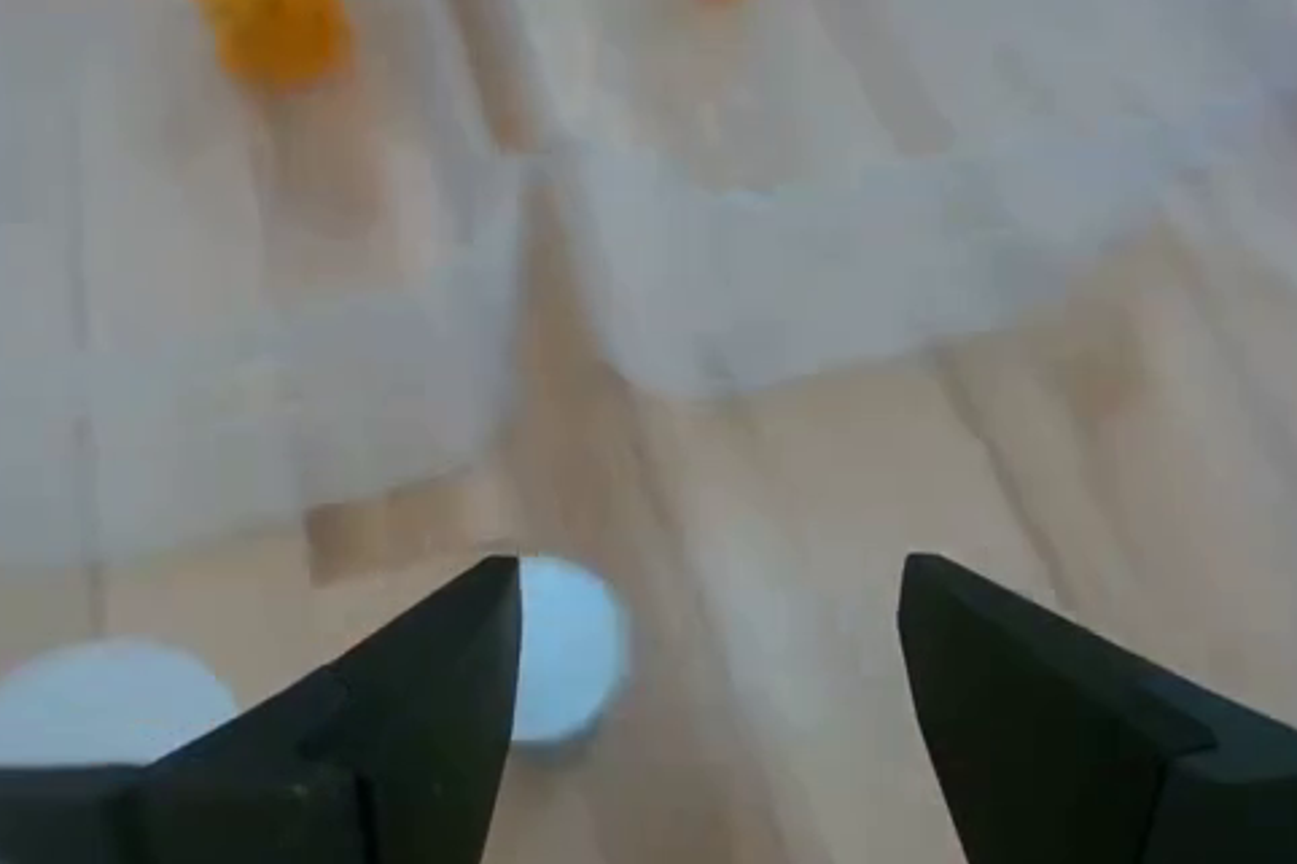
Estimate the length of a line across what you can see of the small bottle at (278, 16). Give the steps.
Physical size ≈ 3.7 cm
Edge pixels: (205, 16), (345, 16)
Apparent size = 345 - 205 = 140 px
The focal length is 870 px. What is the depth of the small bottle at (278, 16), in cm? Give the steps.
Distance from the camera = focal length × physical size / apparent size = 870 × 3.7 / 140 = 23.0 cm
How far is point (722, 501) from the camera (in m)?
0.199
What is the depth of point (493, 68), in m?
0.259
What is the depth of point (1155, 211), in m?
0.244
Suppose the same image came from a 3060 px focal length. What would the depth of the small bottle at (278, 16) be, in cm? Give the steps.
Distance from the camera = focal length × physical size / apparent size = 3060 × 3.7 / 140 = 80.9 cm
